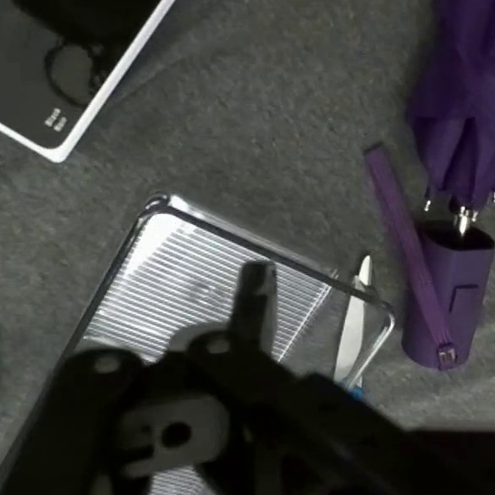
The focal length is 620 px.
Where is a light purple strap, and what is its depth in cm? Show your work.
Position in the image: (382, 174)
Edges: (371, 147), (453, 366)
Apparent size = √((453 − 371)² + (366 − 147)²) = 234 px
Actual size ≈ 12.8 cm
Depth = focal length × actual size / apparent size = 620 × 12.8 / 234 = 33.9 cm
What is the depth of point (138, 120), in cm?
28.2
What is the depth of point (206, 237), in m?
0.313
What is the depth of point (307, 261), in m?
0.334
